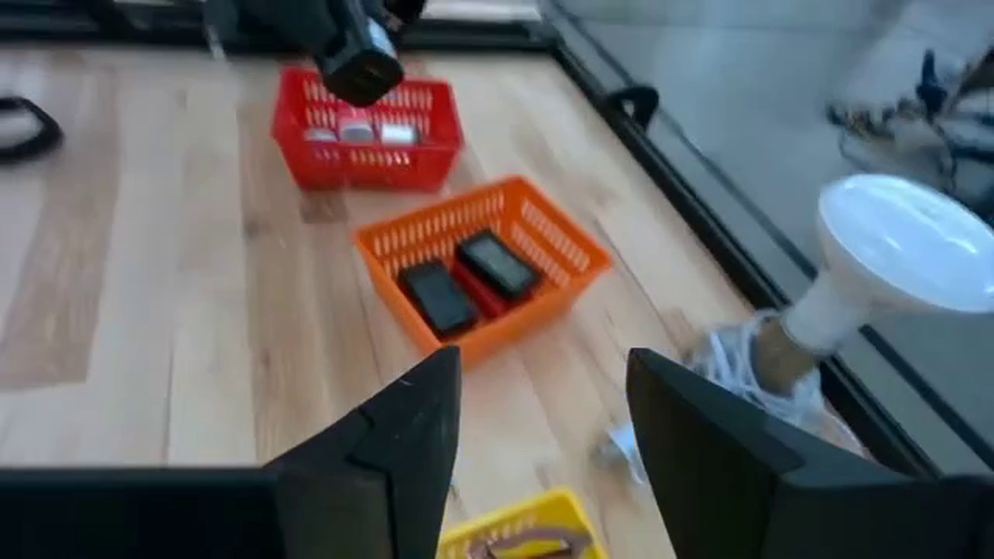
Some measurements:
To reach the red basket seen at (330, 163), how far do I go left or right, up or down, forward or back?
14.9 centimeters to the left, then 0.1 centimeters up, then 32.6 centimeters forward
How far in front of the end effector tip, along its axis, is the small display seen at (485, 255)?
26.7 centimeters
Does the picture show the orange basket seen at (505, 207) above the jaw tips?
yes
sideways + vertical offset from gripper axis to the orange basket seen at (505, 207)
0.5 centimeters to the left, then 3.3 centimeters down
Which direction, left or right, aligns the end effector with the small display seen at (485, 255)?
left
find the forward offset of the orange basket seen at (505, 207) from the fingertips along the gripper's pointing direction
31.7 centimeters
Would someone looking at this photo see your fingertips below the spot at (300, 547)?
no
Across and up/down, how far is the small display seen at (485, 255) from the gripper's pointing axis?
2.1 centimeters to the left, then 5.9 centimeters down
